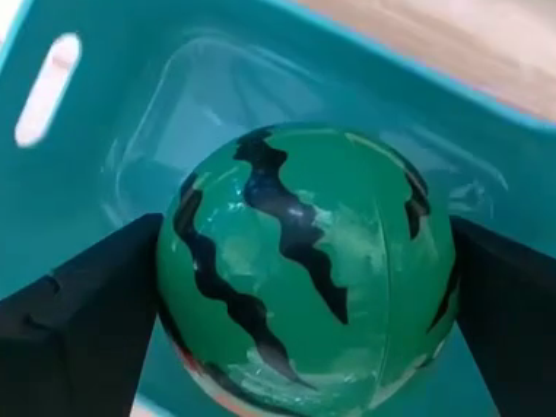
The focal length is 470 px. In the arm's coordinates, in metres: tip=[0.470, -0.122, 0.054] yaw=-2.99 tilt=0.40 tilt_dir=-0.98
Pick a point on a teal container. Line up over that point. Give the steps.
Teal container: at (212, 61)
Where the gripper would land: (310, 241)
Error right in the picture: about -0.038 m
Error up in the picture: about 0.053 m
Picture right, in the arm's axes = (cos(yaw), sin(yaw)) = (cos(-2.99), sin(-2.99)) = (-0.989, -0.151)
Picture up, in the arm's axes = (-sin(yaw), cos(yaw)) = (0.151, -0.989)
Move = error right * picture right + error up * picture up = -0.038 * (-0.989, -0.151) + 0.053 * (0.151, -0.989) = (0.046, -0.047) m
Target = tip + move = (0.470, -0.122) + (0.046, -0.047) = (0.516, -0.169) m
Length of the move = sqrt(0.046^2 + (-0.047)^2) = 0.066 m
Lined up already (within 0.02 m)? 0.066 >= 0.02, so no
